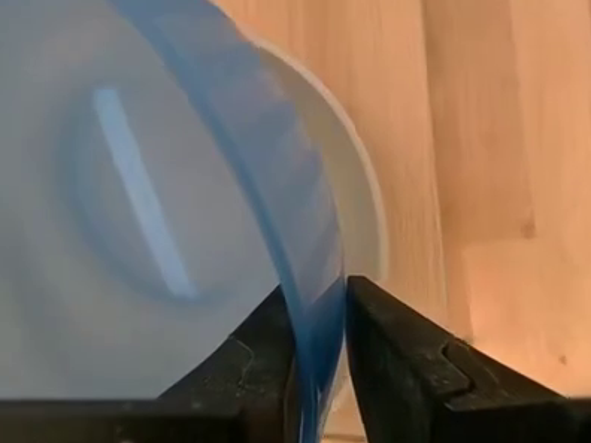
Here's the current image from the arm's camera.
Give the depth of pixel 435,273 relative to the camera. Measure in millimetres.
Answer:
213
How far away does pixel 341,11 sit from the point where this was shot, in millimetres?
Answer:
221
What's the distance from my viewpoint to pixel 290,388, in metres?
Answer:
0.063
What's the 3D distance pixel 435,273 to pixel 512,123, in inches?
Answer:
6.9
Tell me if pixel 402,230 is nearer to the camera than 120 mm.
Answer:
No
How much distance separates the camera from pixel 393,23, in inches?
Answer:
8.5
